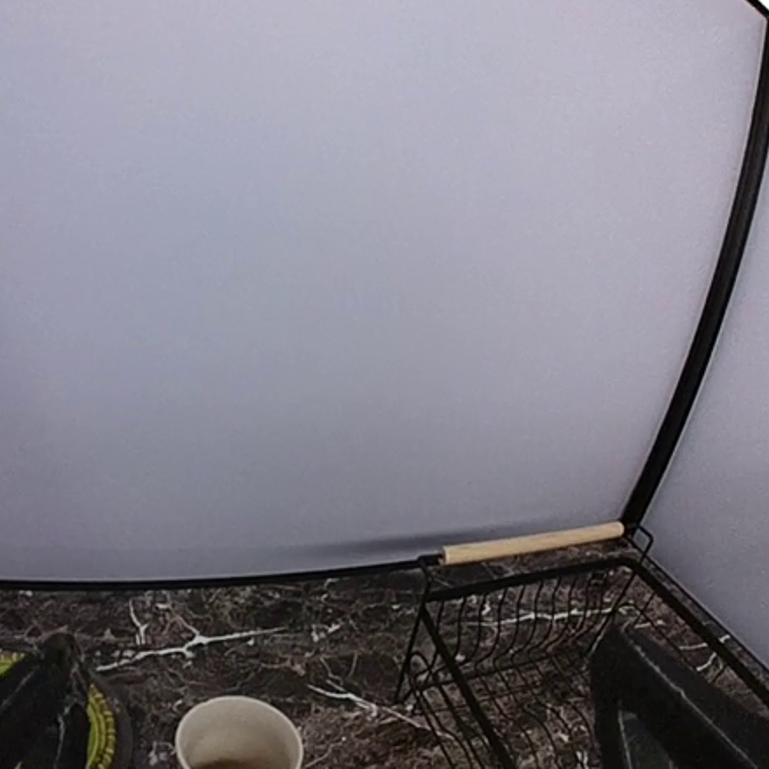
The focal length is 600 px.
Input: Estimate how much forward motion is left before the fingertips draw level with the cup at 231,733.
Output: In the gripper's forward direction, the gap from the tips to the cup at 231,733 measures 7.5 inches.
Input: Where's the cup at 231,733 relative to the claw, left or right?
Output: To center on the cup at 231,733, the arm must translate left.
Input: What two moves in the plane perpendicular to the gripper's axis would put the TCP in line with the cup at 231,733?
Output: To center the cup at 231,733 on the tool axis, the gripper moves 3.2 inches to the left and 14.3 inches down.
